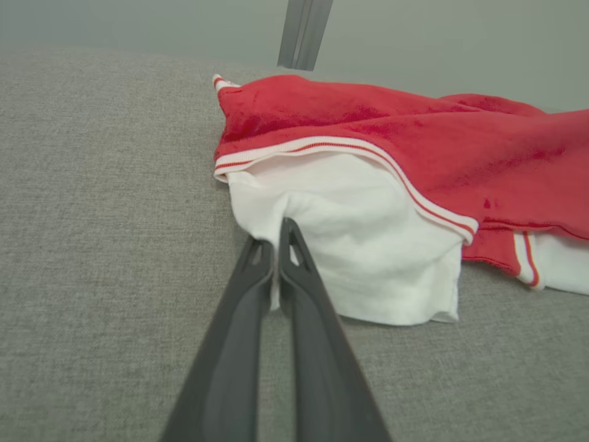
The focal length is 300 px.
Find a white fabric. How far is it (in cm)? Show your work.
Position in the image: (384, 252)
Edges: (268, 159), (453, 321)
Size in the image = √((453 − 268)² + (321 − 159)²) = 246 px
Physical size ≈ 11.9 cm
Depth = focal length × physical size ÷ size in the image = 300 × 11.9 ÷ 246 = 14.5 cm
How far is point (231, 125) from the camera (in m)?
0.169
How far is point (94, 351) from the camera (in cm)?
11.1
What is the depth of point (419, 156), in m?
0.173
